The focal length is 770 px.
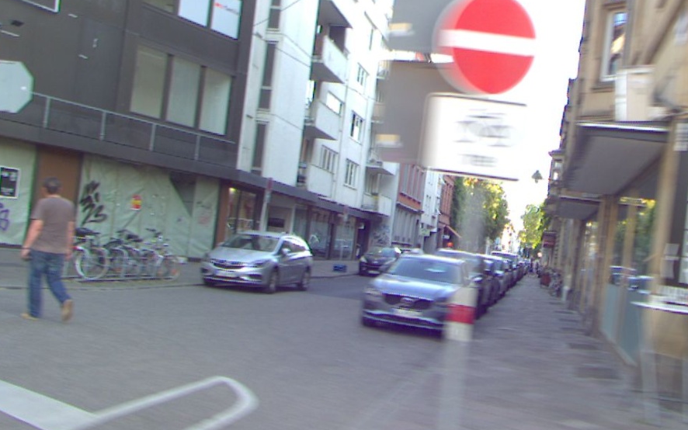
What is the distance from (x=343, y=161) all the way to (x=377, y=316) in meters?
31.2

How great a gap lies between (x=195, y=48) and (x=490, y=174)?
2168cm

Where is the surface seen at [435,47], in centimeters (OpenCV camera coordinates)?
(54, -93, 448)

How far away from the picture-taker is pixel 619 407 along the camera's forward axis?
7763 millimetres

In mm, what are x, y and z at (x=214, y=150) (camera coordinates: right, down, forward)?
(-4096, -1974, 25473)

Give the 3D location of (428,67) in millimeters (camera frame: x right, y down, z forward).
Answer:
(510, -842, 4580)

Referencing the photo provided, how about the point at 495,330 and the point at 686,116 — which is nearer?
the point at 686,116

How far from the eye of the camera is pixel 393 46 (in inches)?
178

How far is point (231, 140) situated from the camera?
2606cm

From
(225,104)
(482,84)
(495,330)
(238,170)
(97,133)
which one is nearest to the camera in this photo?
(482,84)

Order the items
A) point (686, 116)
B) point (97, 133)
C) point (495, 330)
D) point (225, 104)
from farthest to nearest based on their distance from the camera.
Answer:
point (225, 104) → point (97, 133) → point (495, 330) → point (686, 116)

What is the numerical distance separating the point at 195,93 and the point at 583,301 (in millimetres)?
14863

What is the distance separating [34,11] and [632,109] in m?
16.6

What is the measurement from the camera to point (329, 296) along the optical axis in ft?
69.0

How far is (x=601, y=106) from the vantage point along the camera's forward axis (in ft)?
52.6

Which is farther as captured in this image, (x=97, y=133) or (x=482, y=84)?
(x=97, y=133)

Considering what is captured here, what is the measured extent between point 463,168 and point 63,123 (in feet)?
62.5

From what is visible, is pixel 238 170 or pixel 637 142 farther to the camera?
pixel 238 170

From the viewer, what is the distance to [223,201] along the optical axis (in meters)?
26.1

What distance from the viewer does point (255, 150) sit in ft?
102

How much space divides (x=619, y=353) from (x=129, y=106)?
52.9 feet

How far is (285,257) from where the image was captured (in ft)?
64.3

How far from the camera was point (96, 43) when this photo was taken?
22.1 metres
